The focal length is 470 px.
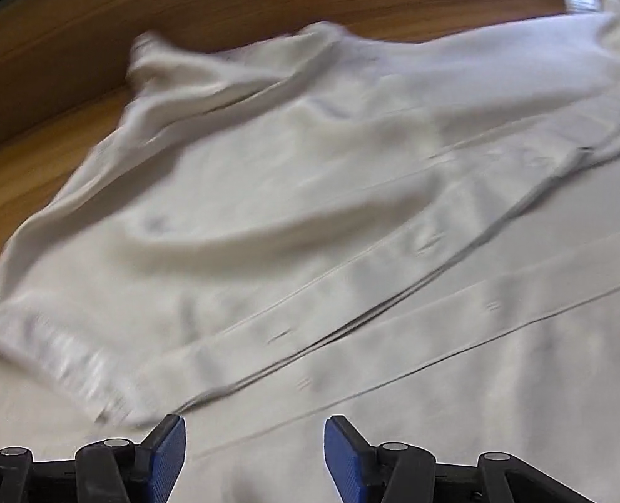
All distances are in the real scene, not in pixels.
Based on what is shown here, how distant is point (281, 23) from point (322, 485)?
0.36 metres

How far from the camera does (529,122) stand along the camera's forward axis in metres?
0.26

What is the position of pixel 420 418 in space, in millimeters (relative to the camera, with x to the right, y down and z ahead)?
(44, 63, 171)

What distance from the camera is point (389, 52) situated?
1.071 feet

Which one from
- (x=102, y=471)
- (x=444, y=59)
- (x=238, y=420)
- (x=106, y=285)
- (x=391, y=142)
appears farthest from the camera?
(x=444, y=59)

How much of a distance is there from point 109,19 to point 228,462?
0.35 m

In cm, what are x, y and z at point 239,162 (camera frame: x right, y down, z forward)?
(-4.1, -5.4, 27.6)

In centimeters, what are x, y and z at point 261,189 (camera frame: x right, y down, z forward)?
(-2.7, -3.5, 26.1)

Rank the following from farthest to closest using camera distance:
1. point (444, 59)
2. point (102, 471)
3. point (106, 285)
point (444, 59), point (106, 285), point (102, 471)

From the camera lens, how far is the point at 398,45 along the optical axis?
33.1 centimetres

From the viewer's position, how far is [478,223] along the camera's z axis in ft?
0.72

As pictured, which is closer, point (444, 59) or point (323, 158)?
point (323, 158)

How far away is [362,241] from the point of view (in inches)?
8.89

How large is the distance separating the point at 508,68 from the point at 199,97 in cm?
21.8

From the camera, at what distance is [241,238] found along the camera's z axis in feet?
0.78

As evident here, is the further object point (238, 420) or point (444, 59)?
point (444, 59)

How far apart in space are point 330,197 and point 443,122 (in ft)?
0.29

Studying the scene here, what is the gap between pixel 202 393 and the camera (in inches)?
7.45

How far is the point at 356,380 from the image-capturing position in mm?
183

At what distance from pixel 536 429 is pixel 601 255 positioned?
95 mm

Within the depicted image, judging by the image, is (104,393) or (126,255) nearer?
(104,393)

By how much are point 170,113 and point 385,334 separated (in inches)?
7.92

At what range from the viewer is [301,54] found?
31.9 cm
